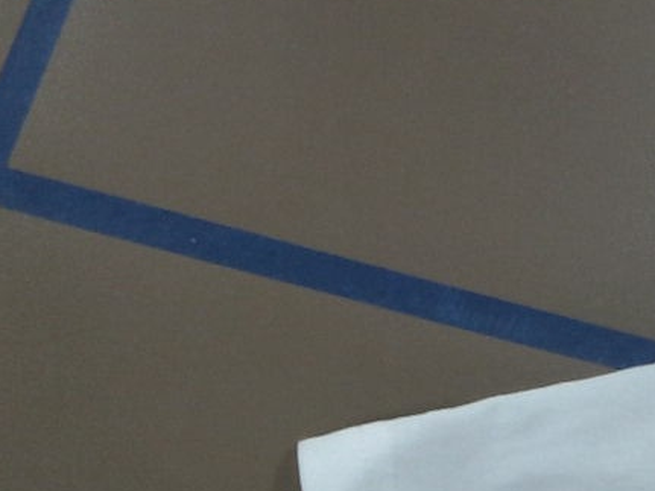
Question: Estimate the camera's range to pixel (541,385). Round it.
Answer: 17cm

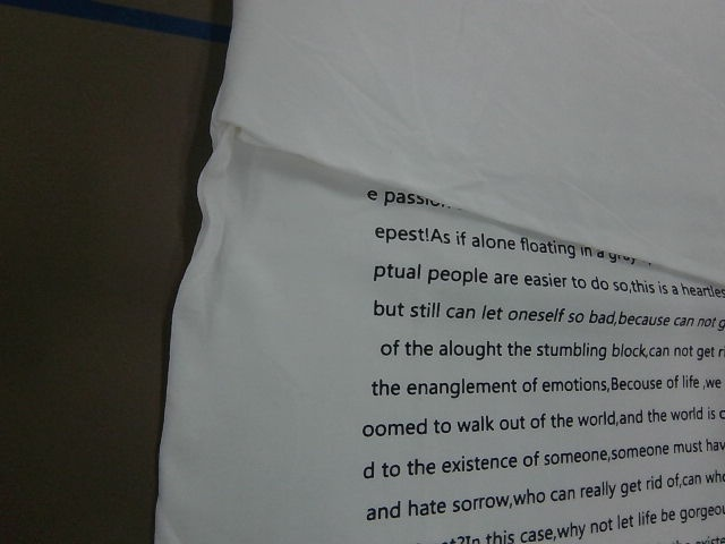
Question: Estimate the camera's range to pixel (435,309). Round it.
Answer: 31cm

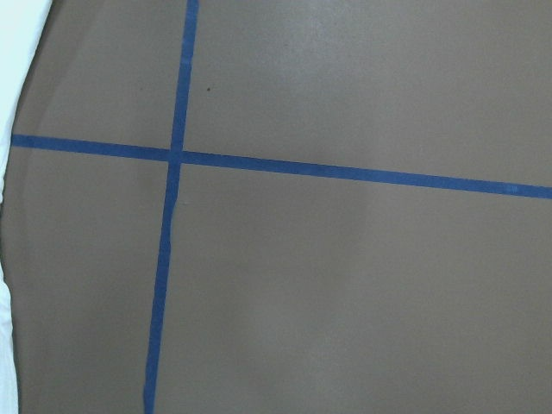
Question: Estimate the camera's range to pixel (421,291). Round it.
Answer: 33cm

